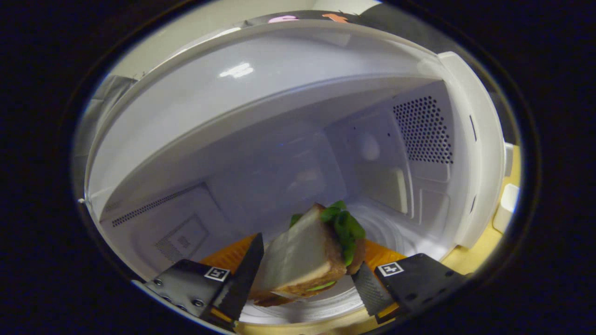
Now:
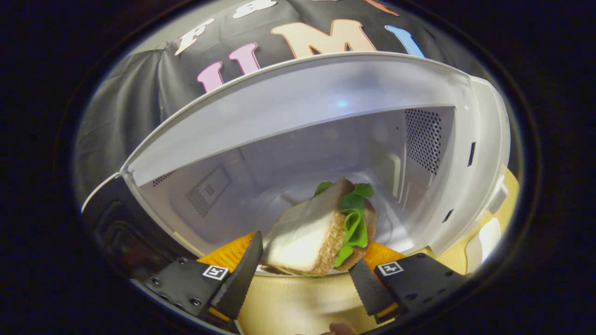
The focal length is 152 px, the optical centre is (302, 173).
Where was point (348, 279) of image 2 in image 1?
hidden
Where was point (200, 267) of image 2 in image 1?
on the gripper
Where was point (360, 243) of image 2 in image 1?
moved
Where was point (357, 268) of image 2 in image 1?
on the gripper
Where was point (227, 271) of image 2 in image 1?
on the gripper
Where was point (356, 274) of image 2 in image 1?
on the gripper
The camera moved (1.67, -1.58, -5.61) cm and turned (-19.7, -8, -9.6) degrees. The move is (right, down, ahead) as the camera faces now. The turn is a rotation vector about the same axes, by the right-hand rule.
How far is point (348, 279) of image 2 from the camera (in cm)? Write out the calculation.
Same point in image 1: hidden, so can't triangulate
Depth by eye ≈ 16.4 cm
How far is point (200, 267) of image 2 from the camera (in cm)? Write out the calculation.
Same point in image 1: it moves with the camera, so can't triangulate
Depth by eye ≈ 6.2 cm
